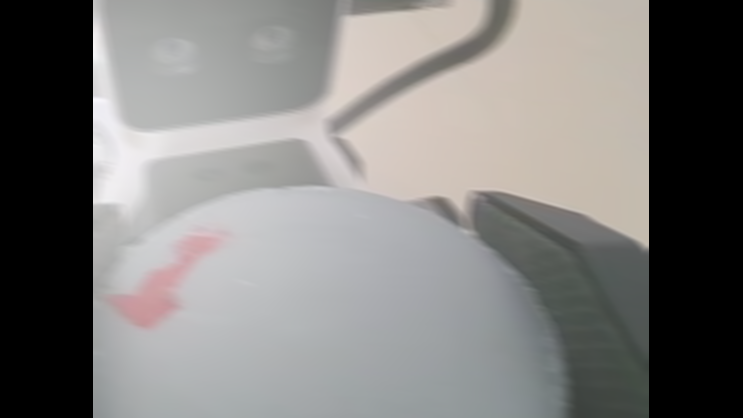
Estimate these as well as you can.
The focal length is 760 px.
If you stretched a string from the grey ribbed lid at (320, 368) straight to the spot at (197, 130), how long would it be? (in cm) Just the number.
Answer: 8.8
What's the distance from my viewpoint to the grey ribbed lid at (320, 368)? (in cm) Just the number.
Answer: 7.4
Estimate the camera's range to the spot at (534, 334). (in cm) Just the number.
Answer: 8.0
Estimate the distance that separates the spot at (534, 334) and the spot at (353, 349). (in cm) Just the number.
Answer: 1.8
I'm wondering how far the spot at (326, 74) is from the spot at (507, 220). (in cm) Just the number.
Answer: 6.2
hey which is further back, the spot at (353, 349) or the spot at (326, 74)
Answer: spot at (326, 74)
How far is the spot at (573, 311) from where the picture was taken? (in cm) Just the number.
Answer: 8.1
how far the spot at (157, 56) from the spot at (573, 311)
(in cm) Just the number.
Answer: 8.3
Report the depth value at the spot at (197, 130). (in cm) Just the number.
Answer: 15.1
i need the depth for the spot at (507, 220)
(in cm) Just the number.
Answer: 9.7
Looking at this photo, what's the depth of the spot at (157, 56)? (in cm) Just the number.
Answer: 12.9
